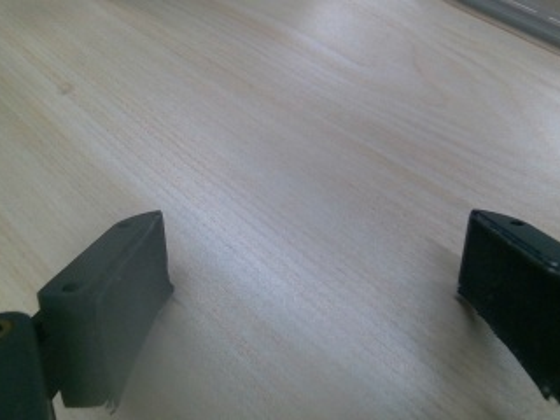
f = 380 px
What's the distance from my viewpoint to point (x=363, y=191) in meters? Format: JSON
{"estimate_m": 0.117}
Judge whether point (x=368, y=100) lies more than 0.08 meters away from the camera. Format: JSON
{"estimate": true}
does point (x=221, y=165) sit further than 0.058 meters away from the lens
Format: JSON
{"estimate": true}
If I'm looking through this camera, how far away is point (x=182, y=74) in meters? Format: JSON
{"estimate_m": 0.142}
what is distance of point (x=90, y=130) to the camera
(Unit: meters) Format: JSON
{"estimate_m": 0.130}
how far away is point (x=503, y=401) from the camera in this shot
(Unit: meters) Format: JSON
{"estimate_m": 0.089}
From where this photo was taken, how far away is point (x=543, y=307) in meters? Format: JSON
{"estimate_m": 0.067}
